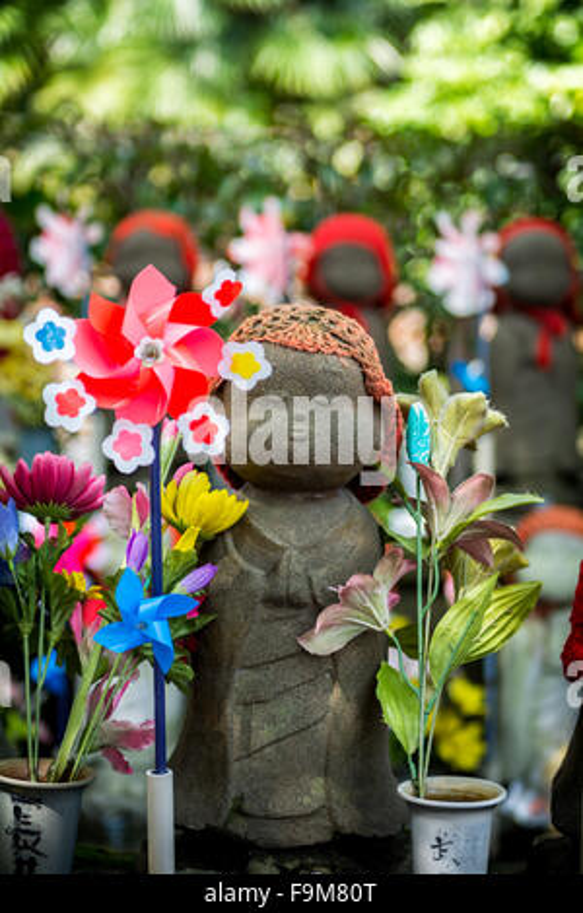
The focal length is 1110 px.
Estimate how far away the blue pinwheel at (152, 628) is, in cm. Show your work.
Edge pixels: (136, 573), (103, 647)
Real size ≈ 9.1 cm
Size in pixels = sqrt((136 - 103)^2 + (647 - 573)^2) = 81 px
Distance = focal length * real size / size in pixels = 1110 * 9.1 / 81 = 124.7 cm
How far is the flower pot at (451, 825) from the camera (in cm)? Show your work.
Edge pixels: (398, 792), (505, 792)
Real size ≈ 12.2 cm
Size in pixels = 505 - 398 = 107 px
Distance = focal length * real size / size in pixels = 1110 * 12.2 / 107 = 126.6 cm
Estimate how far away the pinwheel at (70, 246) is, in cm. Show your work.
Edge pixels: (78, 218), (60, 295)
Real size ≈ 23.6 cm
Size in pixels = sqrt((78 - 60)^2 + (295 - 218)^2) = 79 px
Distance = focal length * real size / size in pixels = 1110 * 23.6 / 79 = 331.6 cm
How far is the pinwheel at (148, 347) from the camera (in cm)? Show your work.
Edge pixels: (149, 266), (149, 427)
Real size ≈ 18.5 cm
Size in pixels = 427 - 266 = 161 px
Distance = focal length * real size / size in pixels = 1110 * 18.5 / 161 = 127.5 cm
